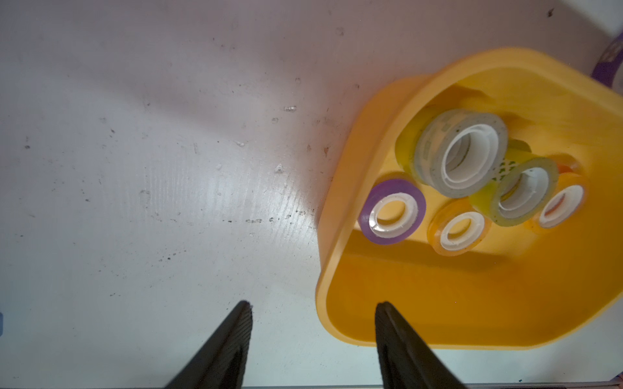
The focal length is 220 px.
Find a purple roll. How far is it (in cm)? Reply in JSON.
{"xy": [397, 189], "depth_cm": 16.2}
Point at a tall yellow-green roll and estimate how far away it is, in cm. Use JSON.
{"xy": [513, 196], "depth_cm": 15.6}
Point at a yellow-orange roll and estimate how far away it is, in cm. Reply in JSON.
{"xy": [448, 243], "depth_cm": 19.8}
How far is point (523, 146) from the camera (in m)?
0.148
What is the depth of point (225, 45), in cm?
11.6
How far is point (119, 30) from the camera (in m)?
0.107
